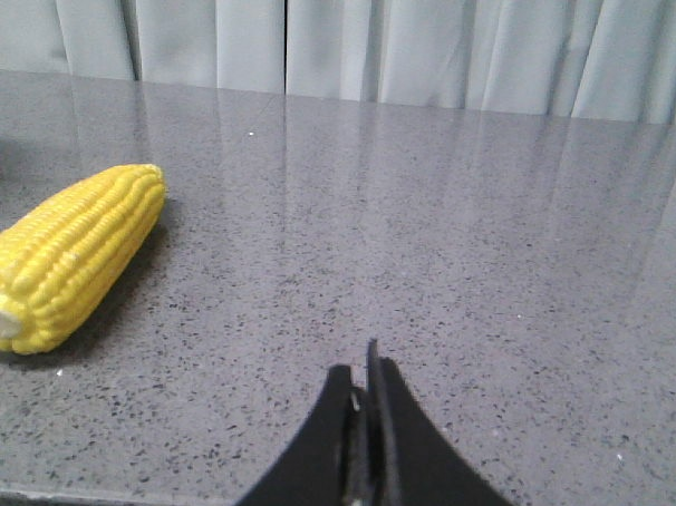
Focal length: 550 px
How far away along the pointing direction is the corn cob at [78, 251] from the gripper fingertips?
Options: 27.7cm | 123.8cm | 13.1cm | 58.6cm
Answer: 13.1cm
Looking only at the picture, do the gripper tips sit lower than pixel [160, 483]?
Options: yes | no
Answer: no
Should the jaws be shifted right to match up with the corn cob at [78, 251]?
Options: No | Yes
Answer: No
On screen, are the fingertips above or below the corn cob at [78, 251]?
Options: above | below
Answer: below
